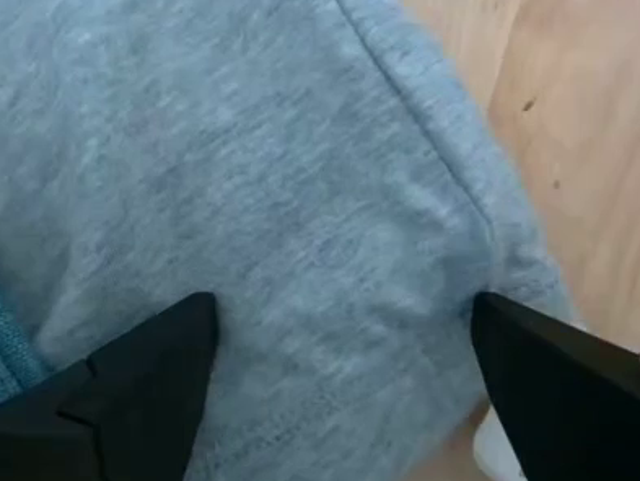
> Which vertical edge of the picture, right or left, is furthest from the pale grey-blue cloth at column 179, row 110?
Right.
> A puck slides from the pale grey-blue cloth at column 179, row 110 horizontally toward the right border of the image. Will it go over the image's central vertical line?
Yes.
